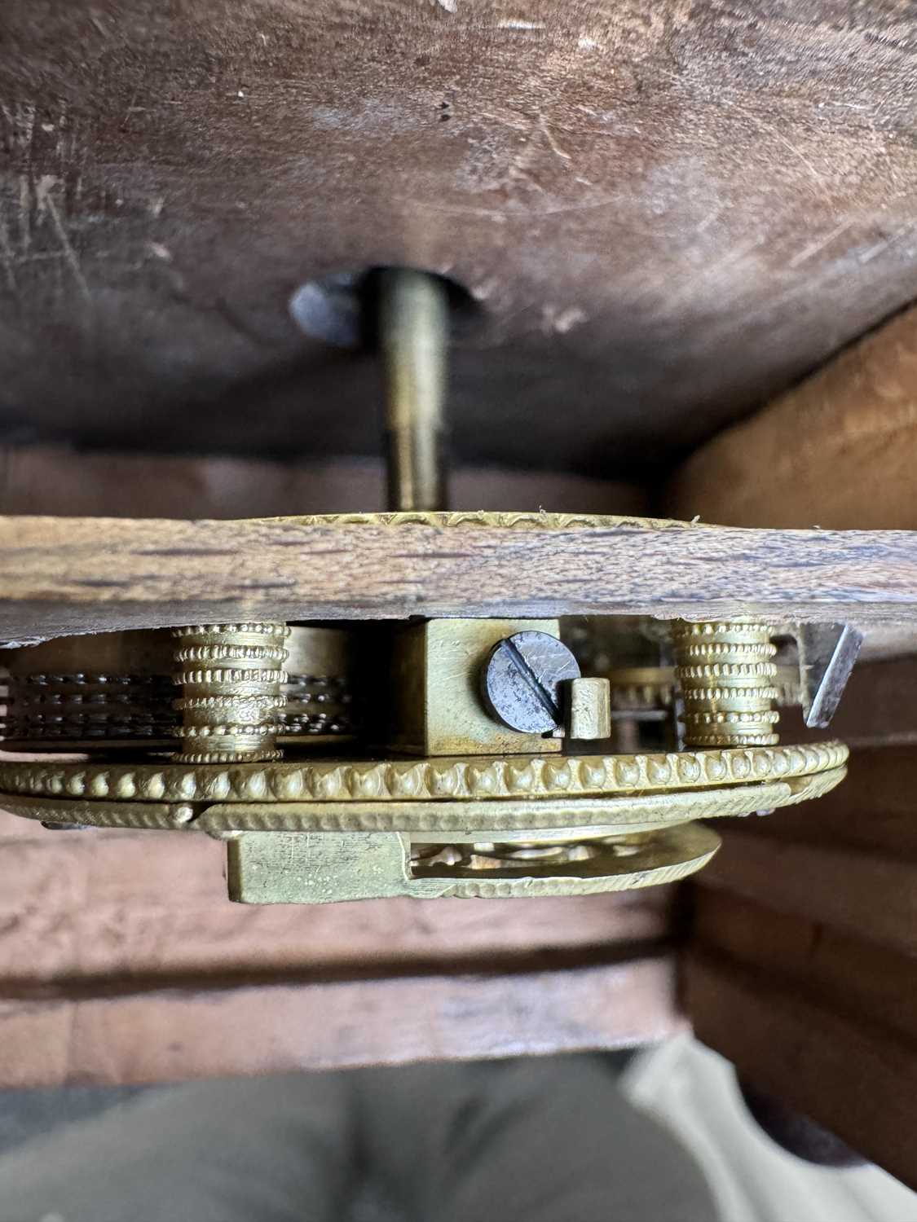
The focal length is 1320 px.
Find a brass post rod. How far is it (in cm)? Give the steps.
Location: (413, 385)
Opposite edges: (408, 268), (418, 507)
Span in the image = √((418 − 408)² + (507 − 268)²) = 239 px
True span ≈ 1.6 cm
Depth = focal length × true span / span in the image = 1320 × 1.6 / 239 = 8.8 cm
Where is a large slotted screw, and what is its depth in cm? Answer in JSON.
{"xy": [528, 682], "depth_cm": 6.4}
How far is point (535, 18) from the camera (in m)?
0.061
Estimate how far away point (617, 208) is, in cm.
7.5
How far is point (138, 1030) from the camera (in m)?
0.107
